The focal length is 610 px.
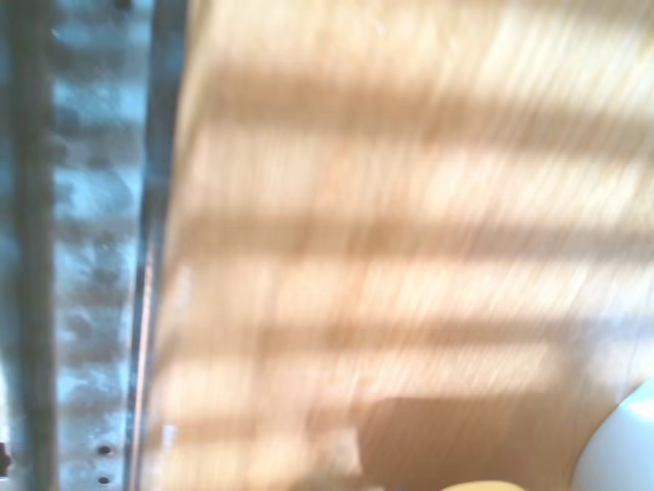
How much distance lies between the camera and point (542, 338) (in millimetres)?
164

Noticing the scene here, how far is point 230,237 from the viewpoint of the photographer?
117 millimetres

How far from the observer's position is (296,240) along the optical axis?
122mm

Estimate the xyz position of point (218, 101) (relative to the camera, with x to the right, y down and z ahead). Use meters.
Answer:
(-0.020, -0.024, 0.102)

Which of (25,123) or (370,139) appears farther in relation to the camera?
(25,123)

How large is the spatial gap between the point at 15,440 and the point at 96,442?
0.098 feet

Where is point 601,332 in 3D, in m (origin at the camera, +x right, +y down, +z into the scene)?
(0.073, 0.023, 0.171)

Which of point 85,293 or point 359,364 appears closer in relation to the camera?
point 359,364

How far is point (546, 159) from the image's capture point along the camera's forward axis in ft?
0.425

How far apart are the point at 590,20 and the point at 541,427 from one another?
0.400 feet

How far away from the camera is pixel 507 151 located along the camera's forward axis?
125mm

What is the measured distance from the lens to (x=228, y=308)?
12.6cm

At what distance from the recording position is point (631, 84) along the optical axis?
126 millimetres

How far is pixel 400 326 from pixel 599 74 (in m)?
0.068

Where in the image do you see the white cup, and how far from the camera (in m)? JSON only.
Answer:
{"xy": [620, 445], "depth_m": 0.189}

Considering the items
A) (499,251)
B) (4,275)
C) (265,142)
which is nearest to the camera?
(265,142)

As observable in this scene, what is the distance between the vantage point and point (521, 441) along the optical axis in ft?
0.620

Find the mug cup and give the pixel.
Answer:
[481,485]
